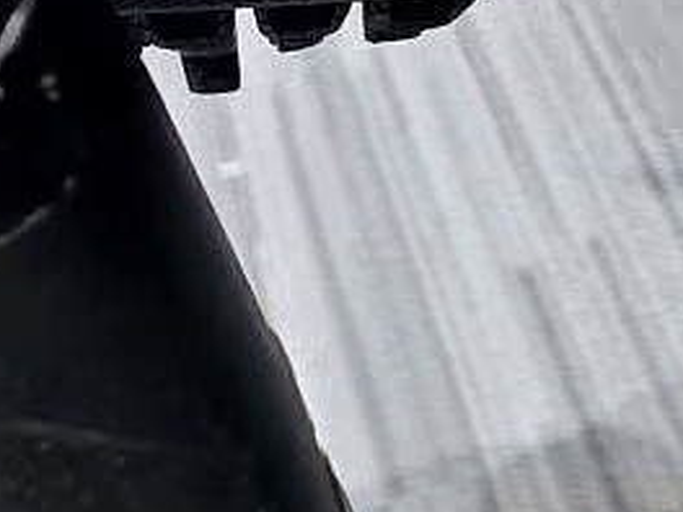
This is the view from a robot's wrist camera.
How far back from the lens is the point at <399, 267>?
A: 0.78 meters
B: 1.11 meters
=> A
Camera distance of the point at <322, 226>?
A: 1.56 meters
B: 0.85 meters
=> B
Going by depth from the camera, is the point at <267, 389> the nearer one relative to the point at <407, 283>?
A: No
B: Yes
=> B
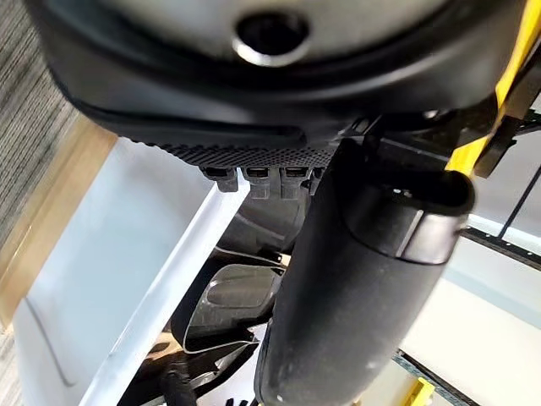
How far back from the lens is the point at <206, 204>?
A: 0.06 meters
B: 0.03 meters
C: 0.12 meters
D: 0.27 meters
=> D
Camera distance of the point at <240, 326>?
A: 0.21 meters
B: 0.11 meters
C: 0.42 meters
=> C
Going by depth from the camera, is the point at <363, 352> the nearer one relative to the point at <239, 298>?
A: Yes
B: No
=> A
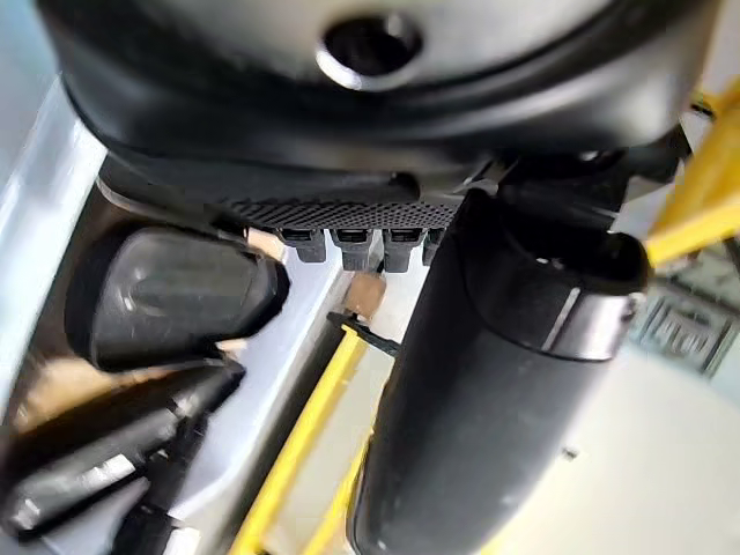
How far back from the lens is the point at <525, 417>?
A: 0.06 meters
B: 0.19 meters
C: 0.35 meters
D: 0.11 meters
=> A
Camera distance of the point at <437, 279>?
A: 0.04 meters
B: 0.06 meters
=> B
Going by depth from the camera, is the point at <217, 172> the nearer one relative to the point at <106, 229>?
A: No
B: Yes
=> B
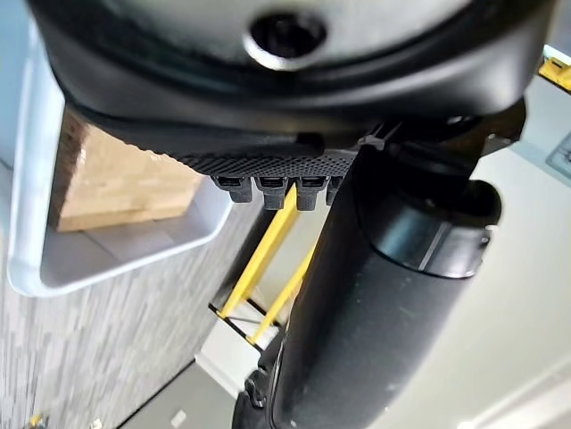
How far back from the lens is the point at <35, 187>?
A: 0.44 meters
B: 0.20 meters
C: 0.67 meters
D: 0.29 meters
=> D
Camera distance of the point at <341, 317>?
A: 0.22 meters
B: 0.12 meters
C: 0.07 meters
=> C
Going by depth from the camera, is the point at <70, 203> the nearer one relative to the point at <379, 378>?
A: Yes
B: No
=> B
